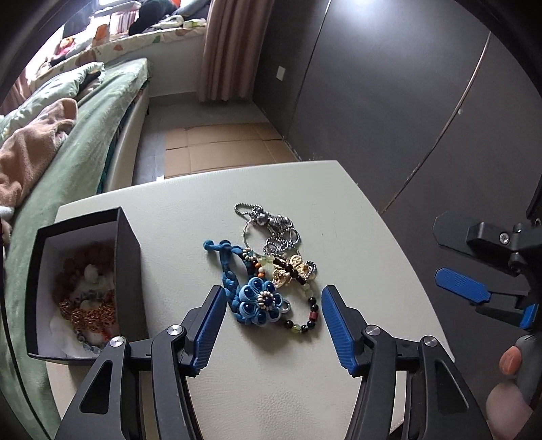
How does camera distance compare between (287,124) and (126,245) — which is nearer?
(126,245)

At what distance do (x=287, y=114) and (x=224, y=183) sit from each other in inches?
40.37

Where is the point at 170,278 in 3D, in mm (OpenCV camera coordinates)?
(-92, 38, 169)

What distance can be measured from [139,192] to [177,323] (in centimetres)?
16.1

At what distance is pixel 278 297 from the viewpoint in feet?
0.553

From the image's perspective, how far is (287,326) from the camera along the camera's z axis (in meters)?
0.163

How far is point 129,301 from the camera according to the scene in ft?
0.378

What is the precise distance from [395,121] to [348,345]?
0.672 m

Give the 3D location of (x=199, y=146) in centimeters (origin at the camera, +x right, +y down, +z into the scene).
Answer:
(-38.4, -47.1, 97.9)

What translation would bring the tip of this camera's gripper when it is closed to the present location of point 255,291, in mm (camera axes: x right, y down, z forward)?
(-13, 10, 29)

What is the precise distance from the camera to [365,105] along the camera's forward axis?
1.869ft

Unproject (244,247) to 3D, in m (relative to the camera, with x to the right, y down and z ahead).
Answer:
(-0.028, 0.012, 0.203)

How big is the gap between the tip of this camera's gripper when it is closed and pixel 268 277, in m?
0.059

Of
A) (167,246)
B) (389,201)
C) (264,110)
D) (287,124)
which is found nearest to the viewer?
(167,246)

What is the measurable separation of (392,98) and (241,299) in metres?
0.692

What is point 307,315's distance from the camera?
17.7 centimetres

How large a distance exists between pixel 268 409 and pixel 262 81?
165.7 centimetres

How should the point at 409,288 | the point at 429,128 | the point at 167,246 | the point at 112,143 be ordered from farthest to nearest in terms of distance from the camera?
the point at 112,143
the point at 429,128
the point at 409,288
the point at 167,246

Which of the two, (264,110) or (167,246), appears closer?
(167,246)

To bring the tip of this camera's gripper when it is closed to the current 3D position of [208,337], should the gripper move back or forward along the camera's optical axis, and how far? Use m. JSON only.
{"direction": "back", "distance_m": 0.046}

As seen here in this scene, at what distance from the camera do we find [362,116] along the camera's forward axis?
1.967 feet

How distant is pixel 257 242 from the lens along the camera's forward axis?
8.22 inches

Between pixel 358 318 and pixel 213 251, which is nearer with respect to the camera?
pixel 358 318

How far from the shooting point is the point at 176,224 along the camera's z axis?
0.200 metres

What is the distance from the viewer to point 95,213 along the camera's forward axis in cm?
12.2

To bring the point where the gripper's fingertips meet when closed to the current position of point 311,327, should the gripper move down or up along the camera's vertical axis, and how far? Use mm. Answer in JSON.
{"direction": "down", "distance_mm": 45}

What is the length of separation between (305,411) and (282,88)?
4.412ft
